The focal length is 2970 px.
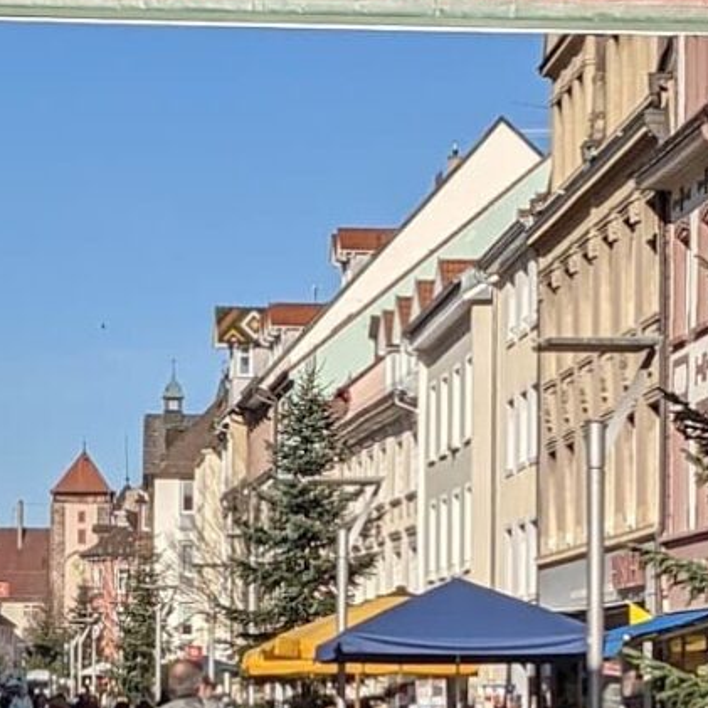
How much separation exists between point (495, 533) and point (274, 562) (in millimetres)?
5170

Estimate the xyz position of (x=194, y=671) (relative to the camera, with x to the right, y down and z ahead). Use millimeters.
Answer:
(-679, 1353, 12575)

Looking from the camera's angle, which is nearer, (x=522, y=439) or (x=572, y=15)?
(x=572, y=15)

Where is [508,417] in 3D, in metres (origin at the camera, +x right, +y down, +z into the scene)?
(3.38, 1.40, 65.15)

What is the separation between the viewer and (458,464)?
70.5 metres

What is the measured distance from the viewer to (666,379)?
49.8 metres

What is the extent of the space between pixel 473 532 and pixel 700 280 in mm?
21057

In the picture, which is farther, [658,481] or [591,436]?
[658,481]

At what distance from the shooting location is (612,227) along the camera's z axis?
54700 mm

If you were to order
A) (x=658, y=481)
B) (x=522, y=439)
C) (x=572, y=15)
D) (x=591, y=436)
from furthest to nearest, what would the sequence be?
(x=522, y=439), (x=658, y=481), (x=591, y=436), (x=572, y=15)

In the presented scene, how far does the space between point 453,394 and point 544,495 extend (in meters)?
11.3

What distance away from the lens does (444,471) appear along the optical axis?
238 feet

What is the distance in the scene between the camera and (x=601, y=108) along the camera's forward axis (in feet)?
189

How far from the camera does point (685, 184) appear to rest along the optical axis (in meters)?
49.2

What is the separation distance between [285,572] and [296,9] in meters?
51.0

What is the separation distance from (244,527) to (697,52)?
20.5 meters

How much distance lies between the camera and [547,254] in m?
61.1

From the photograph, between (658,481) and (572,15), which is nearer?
(572,15)

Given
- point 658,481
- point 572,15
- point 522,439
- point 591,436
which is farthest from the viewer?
point 522,439

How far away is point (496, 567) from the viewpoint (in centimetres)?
6608

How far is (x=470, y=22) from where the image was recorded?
47.2 feet

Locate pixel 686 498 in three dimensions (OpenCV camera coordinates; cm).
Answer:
(545, 237, 4884)

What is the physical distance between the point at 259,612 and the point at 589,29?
51.9 meters
